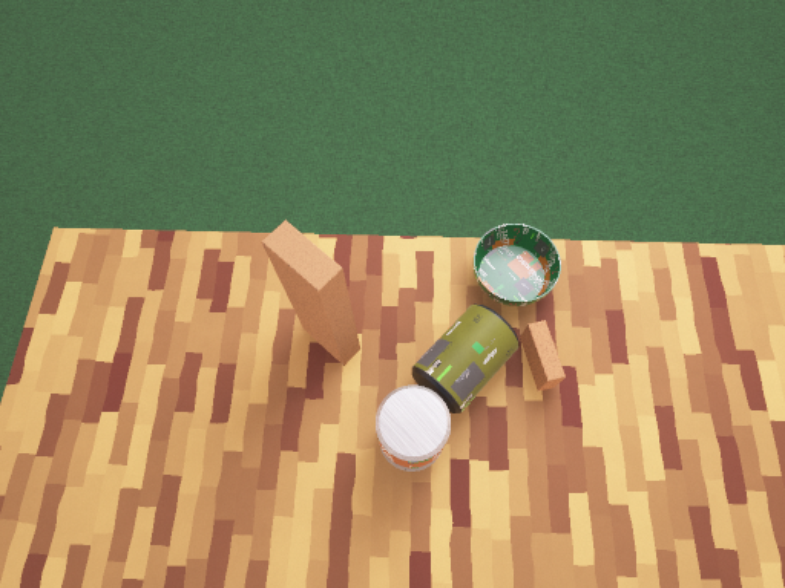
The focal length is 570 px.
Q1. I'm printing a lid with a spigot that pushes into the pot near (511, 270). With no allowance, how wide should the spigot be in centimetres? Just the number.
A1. 10.2

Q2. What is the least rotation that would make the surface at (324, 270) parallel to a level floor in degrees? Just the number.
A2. 1

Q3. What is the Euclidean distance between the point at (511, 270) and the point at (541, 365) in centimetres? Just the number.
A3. 14.4

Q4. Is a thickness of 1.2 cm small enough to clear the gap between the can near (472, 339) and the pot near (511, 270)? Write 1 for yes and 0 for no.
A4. 1

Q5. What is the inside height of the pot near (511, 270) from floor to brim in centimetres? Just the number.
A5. 3.7

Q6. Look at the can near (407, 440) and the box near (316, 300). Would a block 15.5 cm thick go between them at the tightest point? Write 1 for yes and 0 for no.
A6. 0

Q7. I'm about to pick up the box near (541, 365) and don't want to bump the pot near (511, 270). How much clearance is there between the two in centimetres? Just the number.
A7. 2.9

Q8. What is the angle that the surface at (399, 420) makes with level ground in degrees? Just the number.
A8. 0

